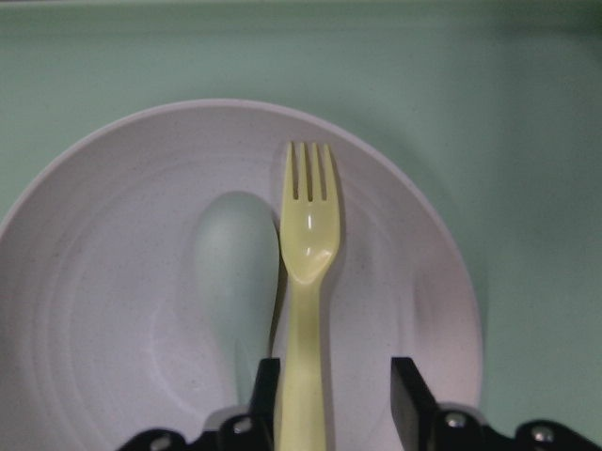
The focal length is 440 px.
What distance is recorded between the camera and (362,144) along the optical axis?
0.16 meters

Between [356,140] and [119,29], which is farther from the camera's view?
[119,29]

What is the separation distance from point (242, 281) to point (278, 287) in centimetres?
2.2

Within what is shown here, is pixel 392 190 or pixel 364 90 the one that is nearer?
pixel 392 190

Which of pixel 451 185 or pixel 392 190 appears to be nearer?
pixel 392 190

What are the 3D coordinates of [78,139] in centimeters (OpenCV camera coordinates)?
(-9.9, -3.9, 19.3)

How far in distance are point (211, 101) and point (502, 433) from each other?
0.620 ft

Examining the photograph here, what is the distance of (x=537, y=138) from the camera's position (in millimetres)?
190

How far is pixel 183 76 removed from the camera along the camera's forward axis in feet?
0.62

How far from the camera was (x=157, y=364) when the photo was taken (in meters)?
0.19

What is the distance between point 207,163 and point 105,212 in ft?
0.16

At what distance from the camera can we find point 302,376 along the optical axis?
0.18 m

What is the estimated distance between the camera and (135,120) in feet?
0.54

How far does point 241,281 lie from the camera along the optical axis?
0.17 metres

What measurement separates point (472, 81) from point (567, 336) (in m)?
0.12

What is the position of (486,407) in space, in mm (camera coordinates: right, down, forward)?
(82, 80, 194)

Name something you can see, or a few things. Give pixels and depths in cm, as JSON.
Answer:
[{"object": "spoon", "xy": [235, 255], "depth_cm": 17.2}, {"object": "fork", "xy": [309, 235], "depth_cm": 18.0}, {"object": "tray", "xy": [527, 141], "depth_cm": 19.0}, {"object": "plate", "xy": [395, 215], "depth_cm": 17.4}]

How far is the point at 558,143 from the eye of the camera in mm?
189
